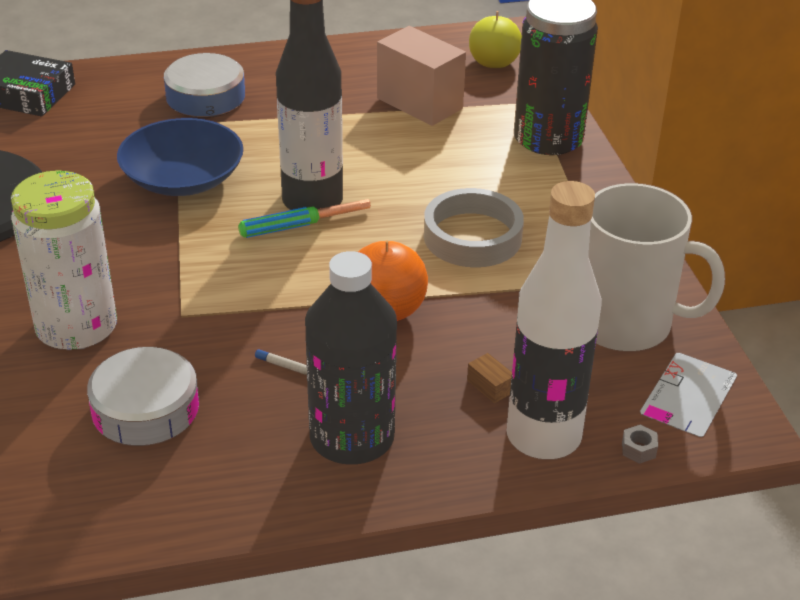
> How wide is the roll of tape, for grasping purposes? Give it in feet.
0.3 feet
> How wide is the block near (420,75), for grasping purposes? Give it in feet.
0.3 feet
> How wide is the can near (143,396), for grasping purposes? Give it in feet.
0.3 feet
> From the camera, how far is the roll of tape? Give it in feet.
3.9 feet
